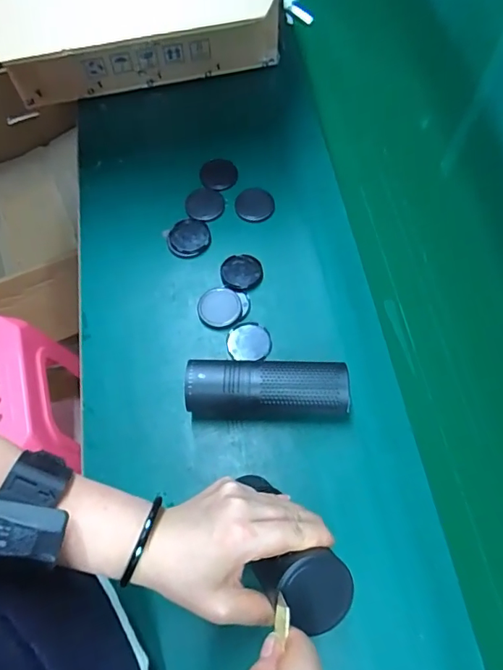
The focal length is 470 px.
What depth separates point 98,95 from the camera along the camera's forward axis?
2.353 feet

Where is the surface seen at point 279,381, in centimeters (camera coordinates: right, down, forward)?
(2.8, 4.8, 47.9)

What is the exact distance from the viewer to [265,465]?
19.09 inches

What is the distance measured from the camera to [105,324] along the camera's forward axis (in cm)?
56.3

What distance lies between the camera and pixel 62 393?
1.263 meters

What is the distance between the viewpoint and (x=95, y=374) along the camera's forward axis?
1.754 feet

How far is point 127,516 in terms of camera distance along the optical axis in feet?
1.039

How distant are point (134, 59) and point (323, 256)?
40.2cm

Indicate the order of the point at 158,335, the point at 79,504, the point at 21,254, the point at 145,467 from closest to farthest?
the point at 79,504, the point at 145,467, the point at 158,335, the point at 21,254

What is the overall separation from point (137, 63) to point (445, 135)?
3.711ft

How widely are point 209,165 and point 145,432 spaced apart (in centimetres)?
38.0

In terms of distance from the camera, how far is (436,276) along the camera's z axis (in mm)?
1801

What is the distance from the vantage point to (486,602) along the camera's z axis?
87.4 centimetres

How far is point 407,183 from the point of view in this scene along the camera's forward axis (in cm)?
165.6

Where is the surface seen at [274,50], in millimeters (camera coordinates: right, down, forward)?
(35, -432, 727)

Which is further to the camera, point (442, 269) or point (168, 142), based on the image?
point (442, 269)

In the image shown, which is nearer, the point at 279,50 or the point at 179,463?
the point at 179,463

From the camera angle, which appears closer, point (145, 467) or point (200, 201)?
point (145, 467)

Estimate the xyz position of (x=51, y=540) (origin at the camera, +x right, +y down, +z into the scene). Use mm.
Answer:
(-110, 113, 257)

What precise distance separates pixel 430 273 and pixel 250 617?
1.697 m

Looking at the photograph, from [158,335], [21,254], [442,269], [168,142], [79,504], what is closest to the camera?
[79,504]

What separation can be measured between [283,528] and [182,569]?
6.9 cm

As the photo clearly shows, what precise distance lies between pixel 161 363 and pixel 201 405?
88 mm
